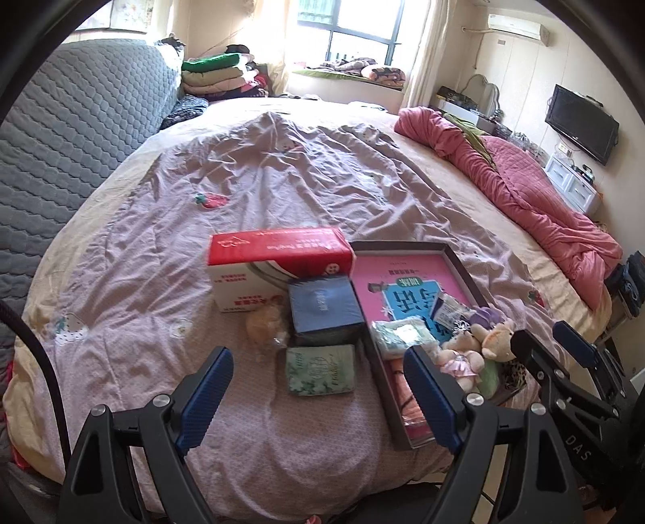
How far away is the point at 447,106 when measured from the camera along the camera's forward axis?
7.107ft

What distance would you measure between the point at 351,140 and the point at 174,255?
0.690 m

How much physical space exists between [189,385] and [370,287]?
31.2 cm

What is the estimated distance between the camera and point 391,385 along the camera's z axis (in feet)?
0.795

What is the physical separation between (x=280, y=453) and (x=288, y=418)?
4.1cm

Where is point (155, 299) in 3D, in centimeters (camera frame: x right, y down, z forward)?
(-23.8, 2.6, 30.2)

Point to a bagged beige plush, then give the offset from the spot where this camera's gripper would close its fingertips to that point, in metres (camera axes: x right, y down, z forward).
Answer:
[268, 327], offset (-0.057, 0.016, 0.137)

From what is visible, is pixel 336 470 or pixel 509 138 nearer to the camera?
pixel 336 470

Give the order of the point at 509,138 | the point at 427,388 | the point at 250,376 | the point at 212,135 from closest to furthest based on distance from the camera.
the point at 427,388 → the point at 250,376 → the point at 212,135 → the point at 509,138

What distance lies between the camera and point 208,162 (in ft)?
1.747

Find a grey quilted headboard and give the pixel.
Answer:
(81, 121)

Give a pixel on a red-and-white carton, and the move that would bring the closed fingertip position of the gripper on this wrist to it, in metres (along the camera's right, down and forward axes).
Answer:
(274, 265), offset (-0.052, -0.053, 0.147)

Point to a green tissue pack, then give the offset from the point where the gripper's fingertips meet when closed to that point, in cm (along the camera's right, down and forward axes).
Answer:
[320, 369], offset (0.0, 6.0, 12.6)

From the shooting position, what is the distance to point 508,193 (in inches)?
26.41

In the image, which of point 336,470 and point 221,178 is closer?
point 336,470

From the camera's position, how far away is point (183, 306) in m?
0.303

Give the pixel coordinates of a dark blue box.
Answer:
[324, 310]

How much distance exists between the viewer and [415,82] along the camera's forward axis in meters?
2.061

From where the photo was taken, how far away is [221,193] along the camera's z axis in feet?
1.625

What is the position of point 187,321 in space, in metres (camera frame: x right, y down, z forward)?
(-0.174, 0.052, 0.289)

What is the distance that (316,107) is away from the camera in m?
1.208

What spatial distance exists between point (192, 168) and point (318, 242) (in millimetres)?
468
